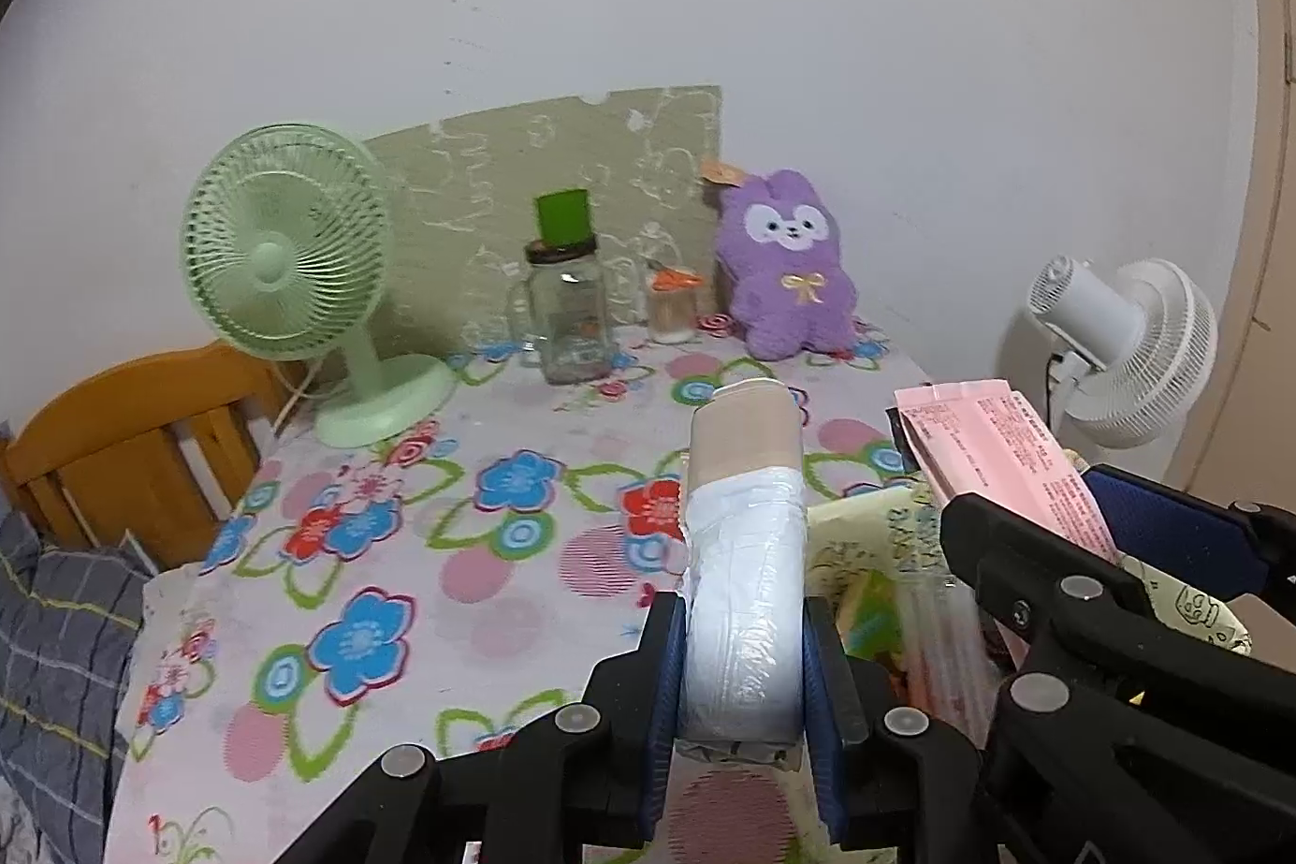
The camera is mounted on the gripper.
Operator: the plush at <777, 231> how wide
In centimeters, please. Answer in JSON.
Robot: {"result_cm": 12.0}
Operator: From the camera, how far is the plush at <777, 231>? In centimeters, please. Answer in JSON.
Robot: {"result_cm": 56.1}
